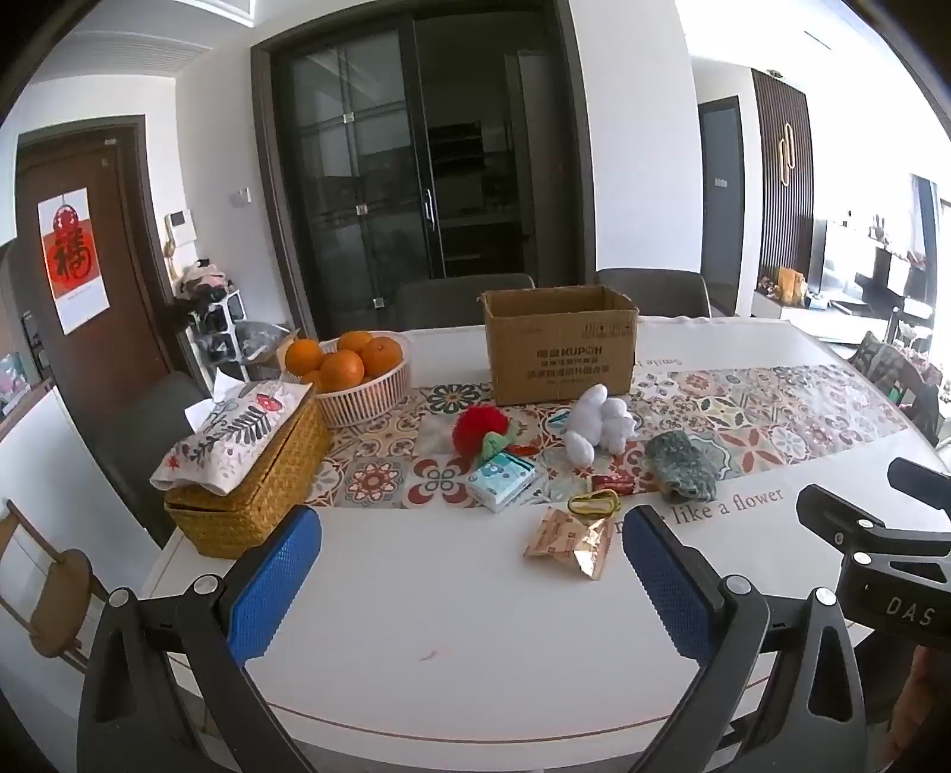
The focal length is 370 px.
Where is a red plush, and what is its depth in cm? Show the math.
Location: (480, 420)
Opposite edges: (454, 446), (500, 410)
Apparent span = √((500 − 454)² + (446 − 410)²) = 58 px
True span ≈ 7.7 cm
Depth = focal length × true span ÷ apparent span = 370 × 7.7 ÷ 58 = 49.1 cm
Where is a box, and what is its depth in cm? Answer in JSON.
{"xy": [556, 342], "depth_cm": 52.6}
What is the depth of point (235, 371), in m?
1.712
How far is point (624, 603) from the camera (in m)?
0.292
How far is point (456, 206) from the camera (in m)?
1.764
